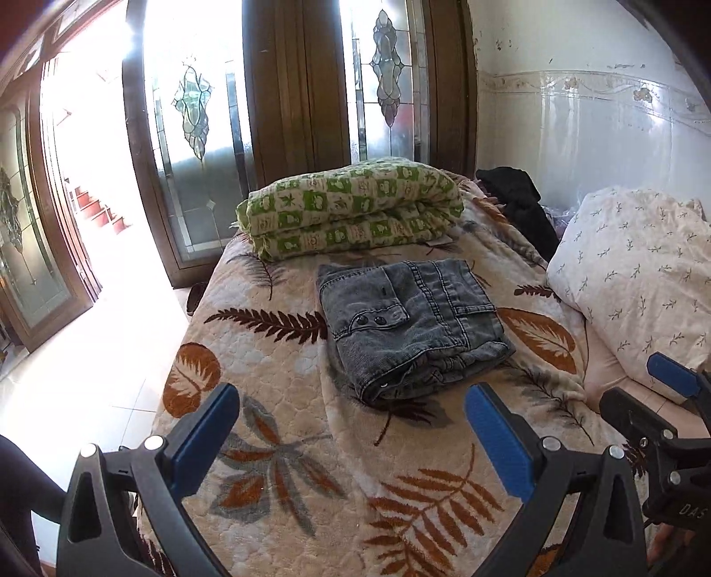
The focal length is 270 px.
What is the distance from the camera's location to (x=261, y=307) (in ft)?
1.384

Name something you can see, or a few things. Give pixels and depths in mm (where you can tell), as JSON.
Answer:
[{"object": "grey denim pants", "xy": [410, 322], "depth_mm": 320}, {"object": "folded green-and-white quilt", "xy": [350, 206], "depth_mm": 481}, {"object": "white floral pillow", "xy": [635, 274]}, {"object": "leaf-patterned blanket", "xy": [275, 443], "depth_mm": 250}]

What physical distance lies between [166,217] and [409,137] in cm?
122.9

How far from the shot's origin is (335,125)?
3.082 ft

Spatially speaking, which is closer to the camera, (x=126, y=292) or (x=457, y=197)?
(x=457, y=197)

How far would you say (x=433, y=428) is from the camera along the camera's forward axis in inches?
10.27

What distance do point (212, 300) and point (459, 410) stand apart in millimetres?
439

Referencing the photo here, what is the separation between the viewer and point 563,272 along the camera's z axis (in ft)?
1.214

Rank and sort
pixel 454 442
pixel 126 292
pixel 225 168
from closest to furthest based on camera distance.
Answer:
1. pixel 454 442
2. pixel 225 168
3. pixel 126 292

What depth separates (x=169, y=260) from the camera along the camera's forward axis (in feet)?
4.043

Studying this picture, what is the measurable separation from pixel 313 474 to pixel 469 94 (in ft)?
4.478

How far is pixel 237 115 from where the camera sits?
2.869 ft

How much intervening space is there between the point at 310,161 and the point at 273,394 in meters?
1.014

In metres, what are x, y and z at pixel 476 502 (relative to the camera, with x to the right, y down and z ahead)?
(0.120, 0.189, 0.189)

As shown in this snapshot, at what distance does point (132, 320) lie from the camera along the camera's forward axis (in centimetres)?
111.3

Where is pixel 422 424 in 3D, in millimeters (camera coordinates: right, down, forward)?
(76, 128, 266)

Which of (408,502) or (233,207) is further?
(233,207)

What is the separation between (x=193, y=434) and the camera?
0.234ft
